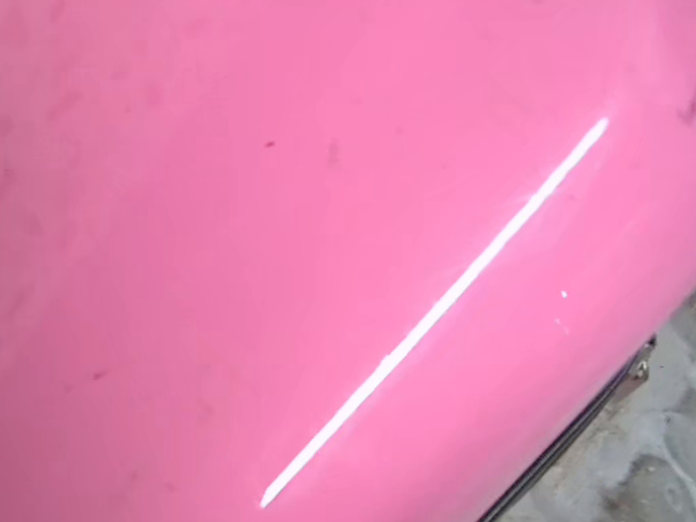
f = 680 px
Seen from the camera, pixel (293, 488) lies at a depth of 9.5 cm.
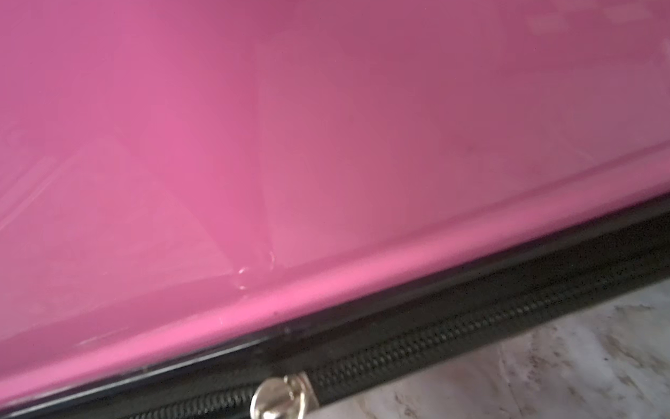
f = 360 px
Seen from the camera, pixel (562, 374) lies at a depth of 18.6 cm.
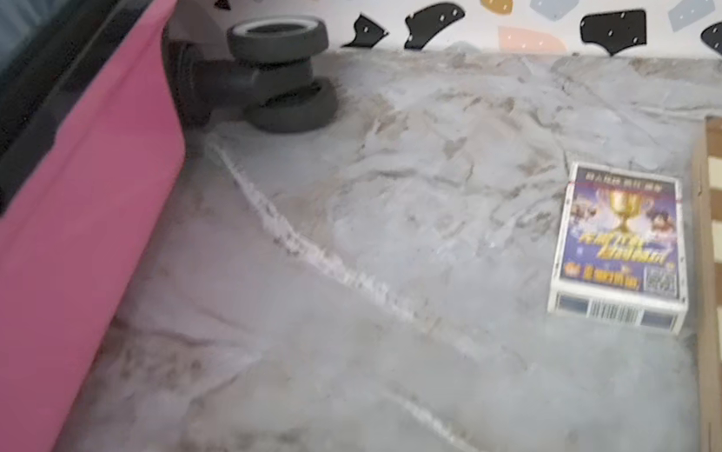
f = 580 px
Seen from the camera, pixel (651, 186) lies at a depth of 27.2 cm.
